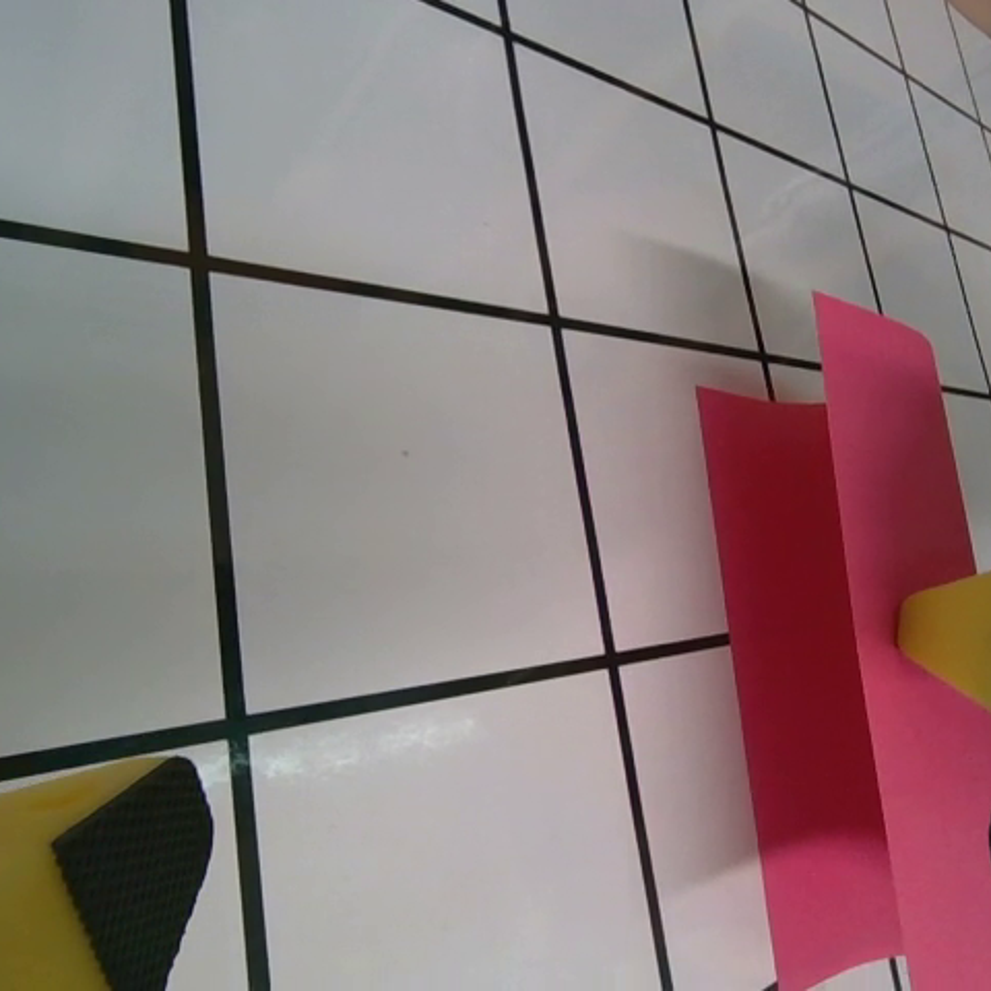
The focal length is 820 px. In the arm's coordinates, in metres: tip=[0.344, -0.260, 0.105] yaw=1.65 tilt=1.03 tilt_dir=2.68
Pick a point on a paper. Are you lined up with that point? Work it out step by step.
Paper: pixel (841, 661)
Where the gripper would land if it went straight down: (285, 800)
Offset right in the picture ≈ 0.190 m
Offset up in the picture ≈ 0.048 m
Picture right, in the arm's axes = (cos(yaw), sin(yaw)) = (cos(1.65), sin(1.65)) = (-0.079, 0.997)
Picture up, in the arm's axes = (-sin(yaw), cos(yaw)) = (-0.997, -0.079)
Move = offset right × picture right + offset up × picture up = 0.190 × (-0.079, 0.997) + 0.048 × (-0.997, -0.079) = (-0.063, 0.186) m
Target = tip + move = (0.344, -0.260) + (-0.063, 0.186) = (0.281, -0.074) m
Distance to move = √((-0.063)² + 0.186²) = 0.196 m
Lined up (within 0.02 m)? 0.196 ≥ 0.02, so no
